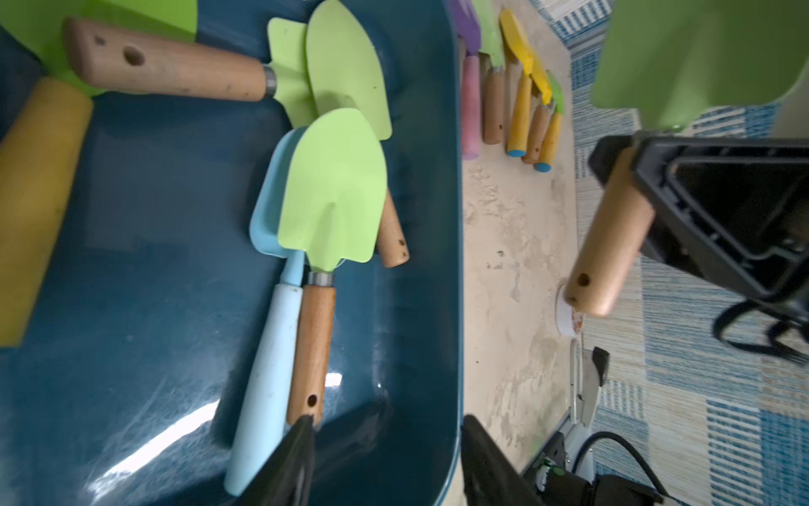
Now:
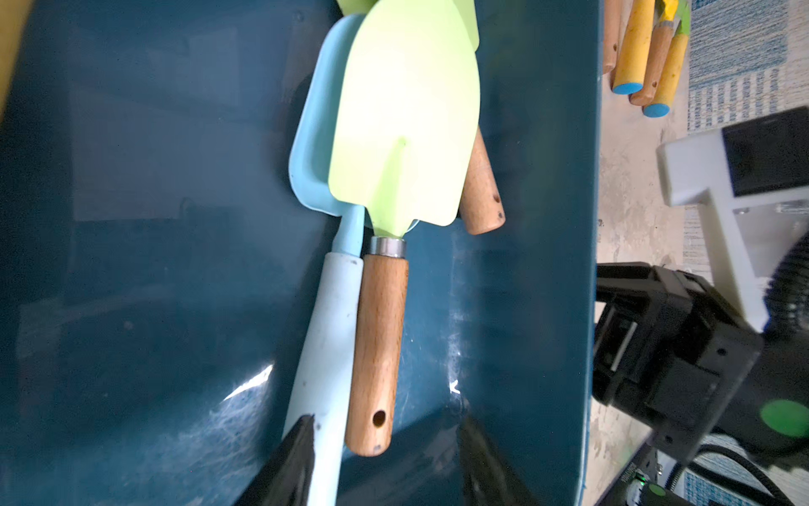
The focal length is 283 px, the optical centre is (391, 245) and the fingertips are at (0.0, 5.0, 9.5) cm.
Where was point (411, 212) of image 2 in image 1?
[339, 253]
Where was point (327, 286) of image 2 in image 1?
[275, 307]
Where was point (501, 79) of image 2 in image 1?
[408, 156]
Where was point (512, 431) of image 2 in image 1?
[417, 412]
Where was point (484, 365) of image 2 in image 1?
[398, 365]
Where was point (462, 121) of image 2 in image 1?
[374, 191]
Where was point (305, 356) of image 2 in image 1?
[258, 357]
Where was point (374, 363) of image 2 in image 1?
[309, 361]
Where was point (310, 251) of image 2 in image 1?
[263, 284]
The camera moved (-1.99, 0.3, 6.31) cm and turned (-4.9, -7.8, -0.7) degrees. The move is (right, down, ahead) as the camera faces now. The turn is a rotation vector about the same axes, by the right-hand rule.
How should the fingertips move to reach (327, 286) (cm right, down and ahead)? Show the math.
In image 1: (275, 307)
Lens distortion: small
Corrected for the turn = (275, 307) rotated by (4.9, 7.8, 0.7) degrees = (319, 279)
Disparity in x = 319 - 327 = -8 px, too small to triangulate
Depth by eye: about 12.1 cm
Right of the camera: about -2.7 cm
Down from the camera: about 1.6 cm
From the fingertips = (right, down, depth) - fingertips = (-2.7, 1.6, 12.1) - (0.0, 5.0, 9.5) = (-2.7, -3.4, 2.6) cm
Is that point where the fingertips would close? no
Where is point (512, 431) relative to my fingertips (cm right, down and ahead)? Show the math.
In image 1: (417, 412)
Lens distortion: small
Corrected for the turn = (417, 412) rotated by (4.9, 7.8, 0.7) degrees = (453, 384)
Disparity in x = 453 - 512 = -59 px
Pixels from centre = 453 - 391 = 62 px
Depth = (focal length * move right - pixels from centre * move ahead) / disparity = (283 * (-1.99) - 62 * 6.31) / (-59) = (-563.17 - 391.22) / (-59) = -954.39 / (-59) = 16.2 cm
Right of the camera: about 7.0 cm
Down from the camera: about 10.0 cm
From the fingertips = (right, down, depth) - fingertips = (7.0, 10.0, 16.2) - (0.0, 5.0, 9.5) = (7.0, 5.0, 6.7) cm
Is that point where the fingertips would close? no
